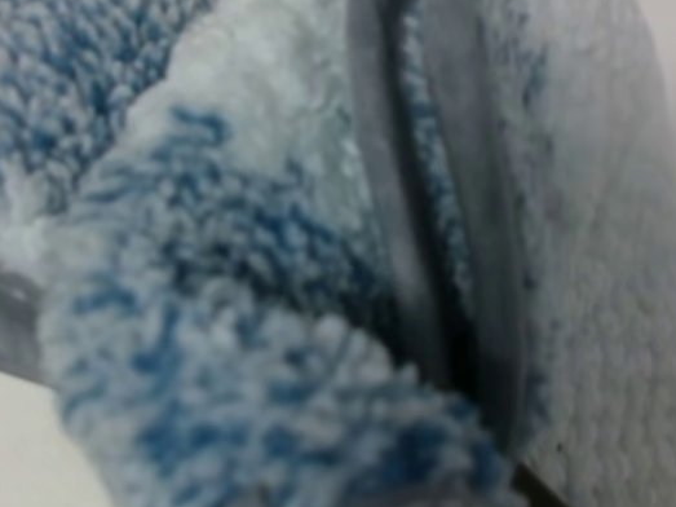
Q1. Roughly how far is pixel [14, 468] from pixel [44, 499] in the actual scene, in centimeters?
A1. 1.2 centimeters

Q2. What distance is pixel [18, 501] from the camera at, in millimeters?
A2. 221 millimeters

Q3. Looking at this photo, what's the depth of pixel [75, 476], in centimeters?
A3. 22.4 centimeters

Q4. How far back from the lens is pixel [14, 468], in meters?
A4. 0.220 meters

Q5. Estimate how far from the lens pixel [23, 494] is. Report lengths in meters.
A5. 0.221 meters

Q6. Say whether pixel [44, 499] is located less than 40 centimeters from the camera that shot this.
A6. yes

